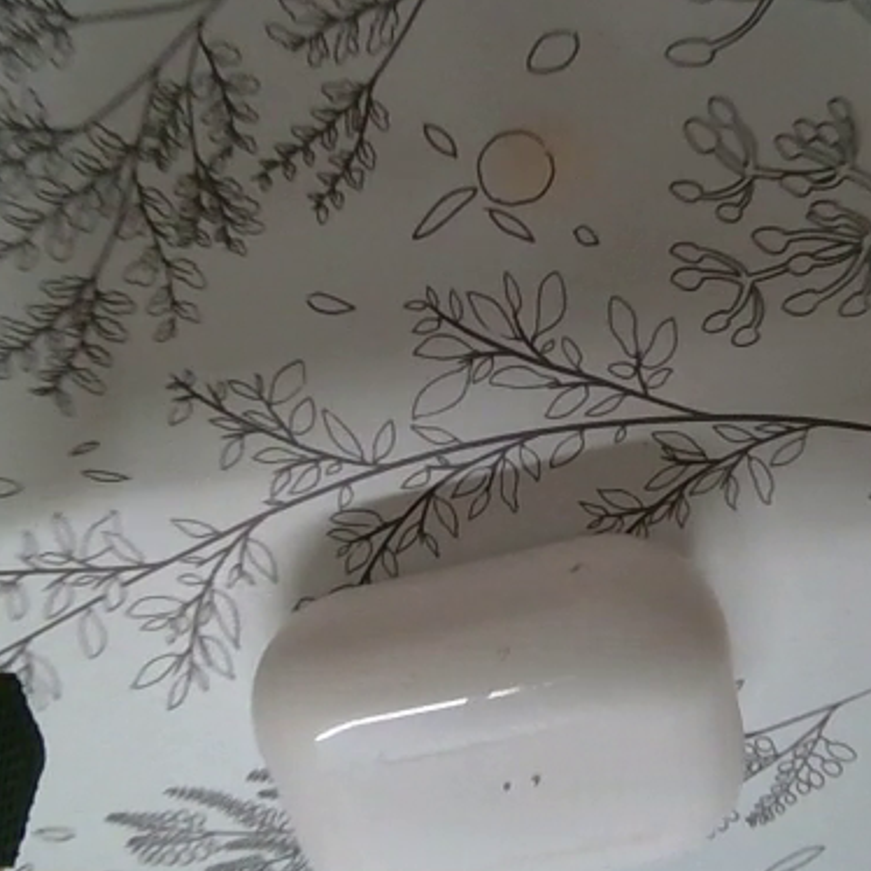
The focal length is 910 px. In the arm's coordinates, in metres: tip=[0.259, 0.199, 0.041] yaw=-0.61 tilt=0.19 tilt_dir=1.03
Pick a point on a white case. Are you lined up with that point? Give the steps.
White case: at (499, 720)
Going straight down, the gripper lands at: (481, 631)
Offset right in the picture ≈ 0.002 m
Offset up in the picture ≈ -0.010 m
Picture right, in the arm's axes = (cos(yaw), sin(yaw)) = (cos(-0.61), sin(-0.61)) = (0.820, -0.573)
Picture up, in the arm's axes = (-sin(yaw), cos(yaw)) = (0.573, 0.820)
Move = offset right · picture right + offset up · picture up = 0.002 · (0.820, -0.573) + (-0.010) · (0.573, 0.820) = (-0.004, -0.009) m
New position = tip + move = (0.259, 0.199) + (-0.004, -0.009) = (0.255, 0.190) m
Length of the move = √((-0.004)² + (-0.009)²) = 0.010 m
Lined up (within 0.02 m)? 0.010 < 0.02, so yes
